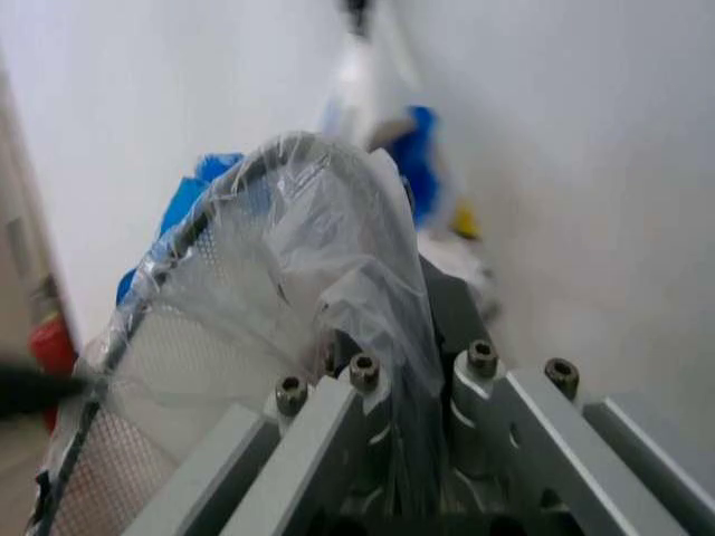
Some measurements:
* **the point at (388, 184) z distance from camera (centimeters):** 13.8
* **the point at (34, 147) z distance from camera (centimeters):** 74.2
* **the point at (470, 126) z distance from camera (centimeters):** 39.0
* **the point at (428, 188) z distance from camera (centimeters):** 37.2
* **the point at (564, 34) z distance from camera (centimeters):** 34.2
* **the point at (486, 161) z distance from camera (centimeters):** 38.9
